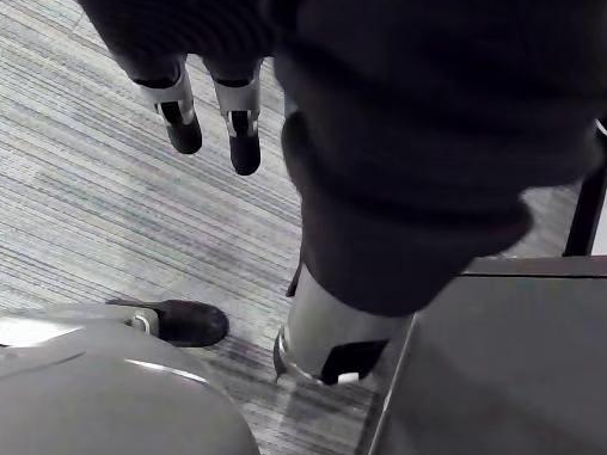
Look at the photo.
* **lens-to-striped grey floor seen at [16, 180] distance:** 50.0 cm
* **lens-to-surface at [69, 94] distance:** 52.2 cm
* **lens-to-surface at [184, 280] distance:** 56.1 cm
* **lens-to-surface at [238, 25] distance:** 7.7 cm
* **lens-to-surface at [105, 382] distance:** 14.0 cm
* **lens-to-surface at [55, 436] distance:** 11.0 cm
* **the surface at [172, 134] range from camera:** 18.9 cm
